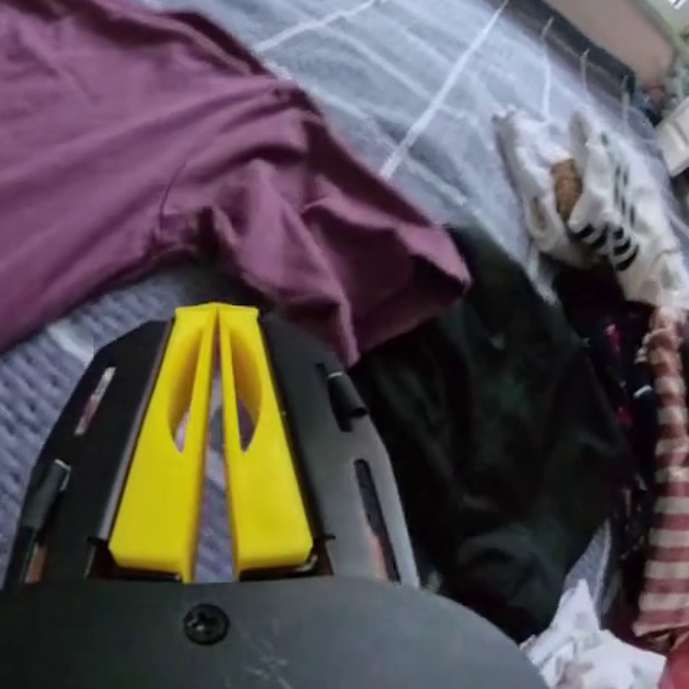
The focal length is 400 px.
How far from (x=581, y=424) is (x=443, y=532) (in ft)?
0.545

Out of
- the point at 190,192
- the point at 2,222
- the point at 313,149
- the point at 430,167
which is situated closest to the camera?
the point at 2,222

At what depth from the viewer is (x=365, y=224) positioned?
263mm

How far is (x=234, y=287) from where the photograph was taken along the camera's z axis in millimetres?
245

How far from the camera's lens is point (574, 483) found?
30.6 cm

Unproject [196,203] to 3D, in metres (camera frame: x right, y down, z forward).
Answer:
(-0.091, -0.090, 0.236)

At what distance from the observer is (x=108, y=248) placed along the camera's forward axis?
0.660 ft

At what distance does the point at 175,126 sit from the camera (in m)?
0.259

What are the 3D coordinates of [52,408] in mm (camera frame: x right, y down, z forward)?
(-147, 36, 170)

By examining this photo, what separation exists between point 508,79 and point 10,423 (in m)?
0.875

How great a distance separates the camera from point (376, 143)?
36.7 centimetres

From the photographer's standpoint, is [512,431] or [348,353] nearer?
[348,353]

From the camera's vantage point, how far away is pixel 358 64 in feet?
1.385

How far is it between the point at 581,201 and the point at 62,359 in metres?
0.519

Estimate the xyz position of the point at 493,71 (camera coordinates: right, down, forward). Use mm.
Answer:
(304, -479, 637)

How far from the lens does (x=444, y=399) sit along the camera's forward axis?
0.259m

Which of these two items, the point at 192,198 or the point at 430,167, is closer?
the point at 192,198

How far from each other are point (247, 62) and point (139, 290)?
26.1 centimetres

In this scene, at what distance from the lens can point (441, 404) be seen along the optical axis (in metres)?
0.257

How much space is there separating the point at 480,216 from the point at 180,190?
296 millimetres

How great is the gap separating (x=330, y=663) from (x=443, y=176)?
42.1cm

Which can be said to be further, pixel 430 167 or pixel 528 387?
pixel 430 167

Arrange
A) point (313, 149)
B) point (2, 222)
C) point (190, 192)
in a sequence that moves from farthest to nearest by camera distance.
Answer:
1. point (313, 149)
2. point (190, 192)
3. point (2, 222)
